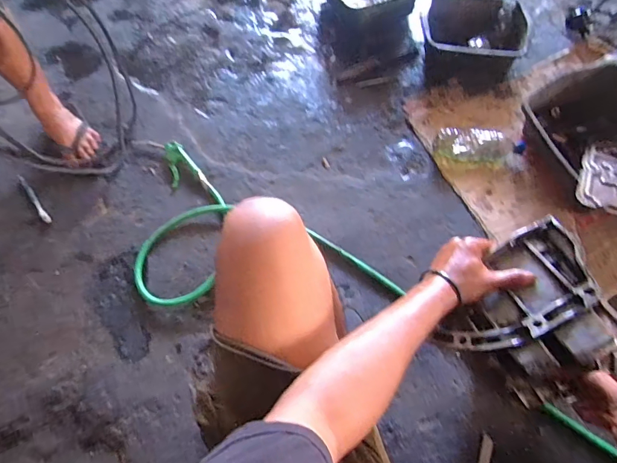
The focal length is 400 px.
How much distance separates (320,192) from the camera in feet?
3.373

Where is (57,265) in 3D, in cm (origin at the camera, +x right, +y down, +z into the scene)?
(-59.2, 7.9, 99.0)

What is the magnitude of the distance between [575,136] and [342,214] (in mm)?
581

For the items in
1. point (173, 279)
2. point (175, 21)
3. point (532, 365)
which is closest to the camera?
point (532, 365)

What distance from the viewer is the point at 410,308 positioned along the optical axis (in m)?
0.483

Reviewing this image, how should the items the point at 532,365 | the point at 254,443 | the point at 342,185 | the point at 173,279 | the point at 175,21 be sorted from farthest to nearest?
the point at 175,21 > the point at 342,185 > the point at 173,279 > the point at 532,365 > the point at 254,443

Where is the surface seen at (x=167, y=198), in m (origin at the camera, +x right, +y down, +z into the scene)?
(-0.355, -0.085, 1.039)

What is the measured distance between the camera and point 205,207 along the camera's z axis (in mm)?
1012

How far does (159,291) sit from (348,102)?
2.261 feet

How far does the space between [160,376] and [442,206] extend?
29.21 inches

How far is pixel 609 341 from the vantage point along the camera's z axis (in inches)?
18.27

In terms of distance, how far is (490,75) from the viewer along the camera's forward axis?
1048mm

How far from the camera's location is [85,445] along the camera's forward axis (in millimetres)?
839

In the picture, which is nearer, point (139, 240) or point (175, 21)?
point (139, 240)

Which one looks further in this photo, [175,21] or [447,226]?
[175,21]

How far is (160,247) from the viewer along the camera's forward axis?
0.979 metres

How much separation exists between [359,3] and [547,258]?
999mm

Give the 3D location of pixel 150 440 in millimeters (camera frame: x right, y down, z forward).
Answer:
(-309, 411, 823)

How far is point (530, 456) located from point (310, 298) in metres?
0.607

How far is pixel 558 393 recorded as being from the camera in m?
0.494

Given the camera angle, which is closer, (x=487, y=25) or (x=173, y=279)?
(x=173, y=279)

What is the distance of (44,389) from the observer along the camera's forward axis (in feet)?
2.872

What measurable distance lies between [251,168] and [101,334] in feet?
1.700
